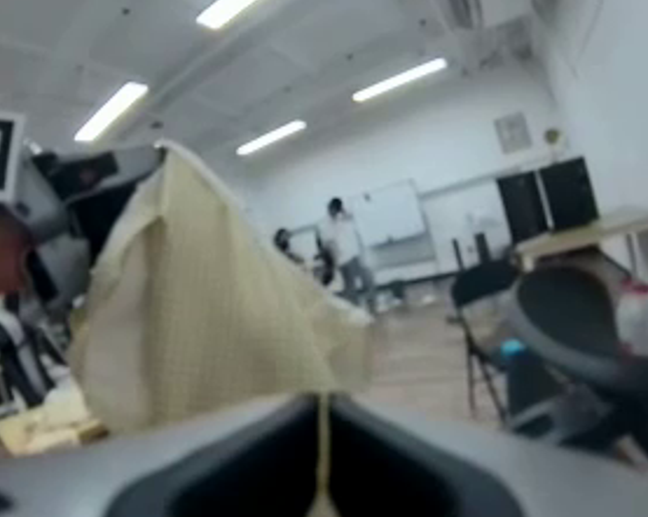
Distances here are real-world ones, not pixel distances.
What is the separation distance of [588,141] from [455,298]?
9.791 feet

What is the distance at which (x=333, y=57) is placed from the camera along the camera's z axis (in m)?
4.320

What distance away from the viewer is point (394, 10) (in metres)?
3.446

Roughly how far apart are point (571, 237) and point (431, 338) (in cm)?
174.5

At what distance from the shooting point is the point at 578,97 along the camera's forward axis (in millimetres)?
2954

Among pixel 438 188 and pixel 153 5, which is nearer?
pixel 153 5

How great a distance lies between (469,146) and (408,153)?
915 millimetres

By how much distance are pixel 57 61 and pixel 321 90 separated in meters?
3.459

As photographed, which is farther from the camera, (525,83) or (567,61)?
(525,83)

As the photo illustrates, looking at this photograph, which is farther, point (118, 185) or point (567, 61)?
point (567, 61)

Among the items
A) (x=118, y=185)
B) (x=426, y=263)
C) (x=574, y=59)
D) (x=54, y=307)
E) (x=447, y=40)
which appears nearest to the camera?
(x=54, y=307)

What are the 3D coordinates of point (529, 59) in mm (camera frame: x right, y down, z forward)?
(3008, -2826, 4190)

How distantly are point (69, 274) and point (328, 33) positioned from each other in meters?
4.436

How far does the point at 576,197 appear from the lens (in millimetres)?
2167

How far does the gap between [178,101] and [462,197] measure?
4.285m

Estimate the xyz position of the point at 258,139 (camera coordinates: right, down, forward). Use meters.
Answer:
(-1.032, -1.863, 5.245)

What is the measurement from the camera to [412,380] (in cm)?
266.1

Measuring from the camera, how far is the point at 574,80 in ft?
9.519

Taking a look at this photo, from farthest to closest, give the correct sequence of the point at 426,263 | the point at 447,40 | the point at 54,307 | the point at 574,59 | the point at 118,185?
1. the point at 426,263
2. the point at 447,40
3. the point at 574,59
4. the point at 118,185
5. the point at 54,307

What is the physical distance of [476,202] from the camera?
487.5 centimetres

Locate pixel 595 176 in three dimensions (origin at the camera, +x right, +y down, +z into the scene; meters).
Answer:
(3.084, -0.869, 3.340)

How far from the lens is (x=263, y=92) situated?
491.7cm

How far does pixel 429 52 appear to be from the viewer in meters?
4.186
